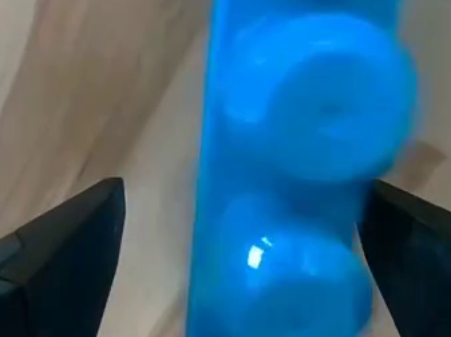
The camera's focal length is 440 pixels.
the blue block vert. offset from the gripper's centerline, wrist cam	Up 3 centimeters
